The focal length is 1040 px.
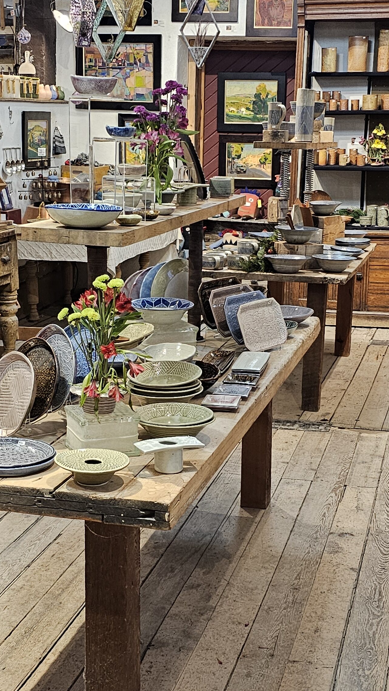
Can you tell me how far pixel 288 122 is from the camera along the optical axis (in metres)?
6.31

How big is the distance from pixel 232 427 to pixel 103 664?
79cm

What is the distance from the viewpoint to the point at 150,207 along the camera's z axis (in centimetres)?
396

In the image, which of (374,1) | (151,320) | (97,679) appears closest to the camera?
(97,679)

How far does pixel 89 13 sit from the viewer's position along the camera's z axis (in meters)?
5.18

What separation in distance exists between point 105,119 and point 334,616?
7.44 metres

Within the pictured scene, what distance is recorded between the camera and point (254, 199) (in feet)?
25.5

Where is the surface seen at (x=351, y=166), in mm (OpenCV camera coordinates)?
(1364, -1556, 9100)

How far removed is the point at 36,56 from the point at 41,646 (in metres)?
7.66

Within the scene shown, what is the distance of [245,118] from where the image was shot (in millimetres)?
9983

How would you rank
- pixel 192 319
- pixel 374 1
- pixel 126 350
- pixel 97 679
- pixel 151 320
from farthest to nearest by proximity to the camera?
pixel 374 1 → pixel 192 319 → pixel 151 320 → pixel 126 350 → pixel 97 679

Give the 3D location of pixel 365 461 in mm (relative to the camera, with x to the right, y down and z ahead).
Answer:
(835, 566, 5051)

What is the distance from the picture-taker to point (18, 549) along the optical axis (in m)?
3.89

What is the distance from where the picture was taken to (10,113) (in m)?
8.37

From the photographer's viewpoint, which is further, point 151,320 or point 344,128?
point 344,128

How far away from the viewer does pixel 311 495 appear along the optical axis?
4543 millimetres

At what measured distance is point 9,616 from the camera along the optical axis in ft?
10.9

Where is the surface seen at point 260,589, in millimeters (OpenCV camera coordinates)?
(229, 850, 3580)

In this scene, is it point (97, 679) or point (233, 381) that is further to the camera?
point (233, 381)

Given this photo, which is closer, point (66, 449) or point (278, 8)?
point (66, 449)

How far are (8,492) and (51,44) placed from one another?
8172mm

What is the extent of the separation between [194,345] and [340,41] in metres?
6.42

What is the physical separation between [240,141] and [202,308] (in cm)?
567
